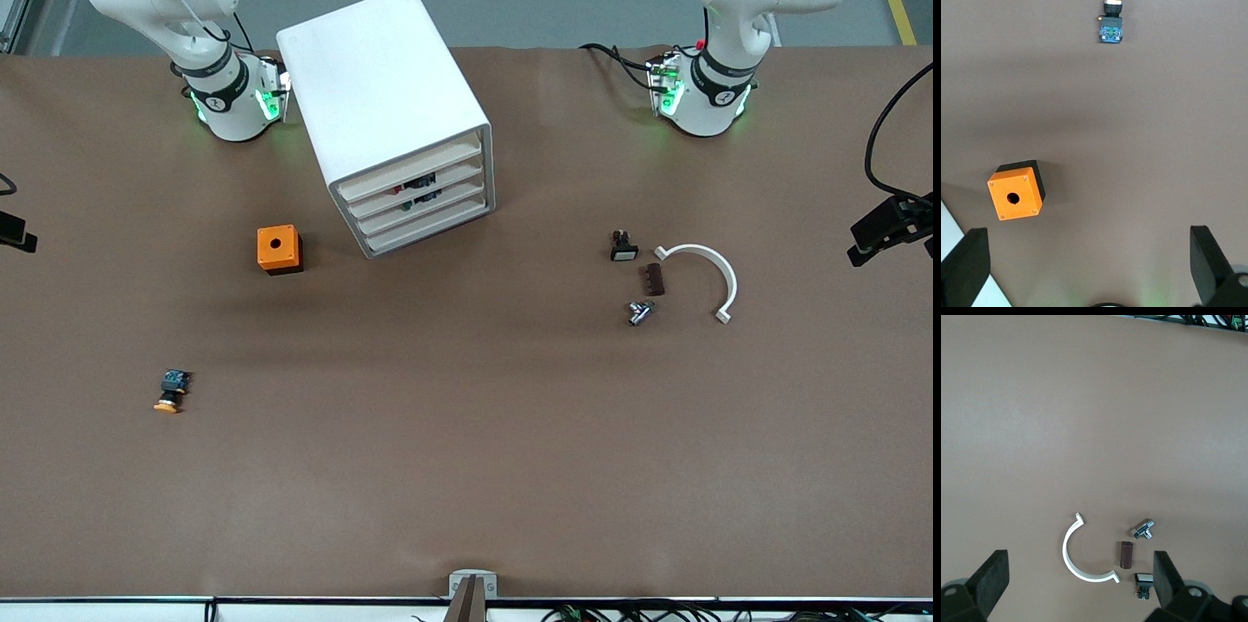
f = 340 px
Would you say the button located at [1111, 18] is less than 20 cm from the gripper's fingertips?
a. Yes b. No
b
